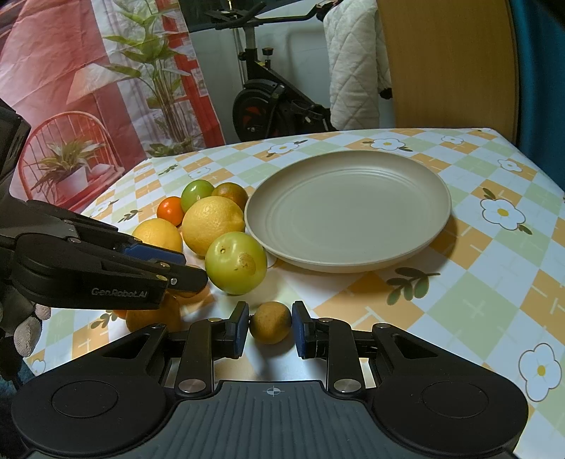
Input: Please report the distance between the lens and the exercise bike @ <272, 102>. Answer in a sentence.
Output: I'd estimate 43.6 inches.
Input: Check whether the distance from the camera to the wooden panel @ <445, 64> exceeds 30 inches. True or false?
Output: False
Input: Who's closer to the camera, the checked tablecloth @ <477, 282> or point <83, 251>? Answer in a sentence.
Output: Point <83, 251> is in front.
Input: What's the straight distance from the checked tablecloth @ <477, 282> over to point <358, 78>? Answer in a sentence.
Output: That's roughly 27.7 inches.
